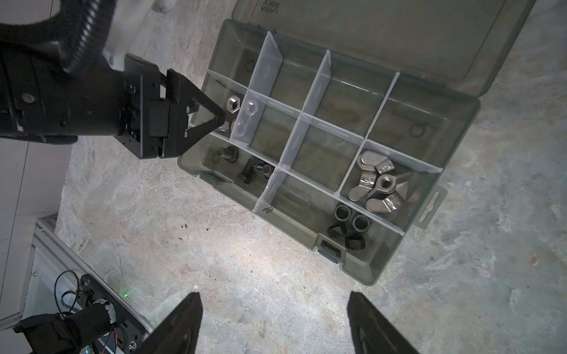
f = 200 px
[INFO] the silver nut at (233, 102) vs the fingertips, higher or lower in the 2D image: higher
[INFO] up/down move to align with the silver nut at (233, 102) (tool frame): 6.3 centimeters up
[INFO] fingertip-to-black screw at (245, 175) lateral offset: 3.9 centimeters left
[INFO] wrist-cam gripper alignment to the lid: 19.4 centimeters right, then 12.7 centimeters up
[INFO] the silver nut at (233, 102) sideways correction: 5.8 centimeters left
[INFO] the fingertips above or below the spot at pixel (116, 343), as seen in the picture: above
